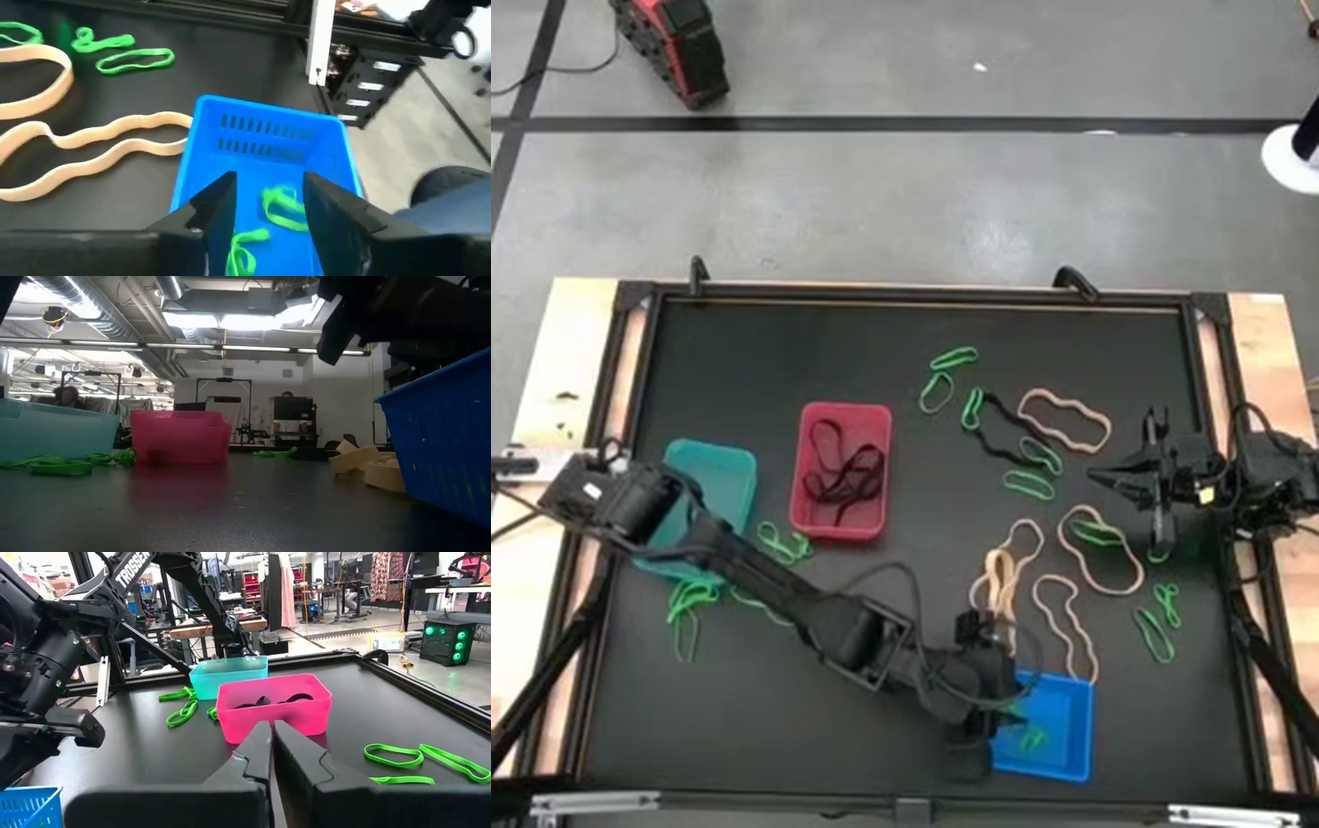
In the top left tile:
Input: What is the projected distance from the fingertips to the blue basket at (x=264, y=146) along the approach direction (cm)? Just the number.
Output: 9.4
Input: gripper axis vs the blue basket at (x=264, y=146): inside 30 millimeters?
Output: yes
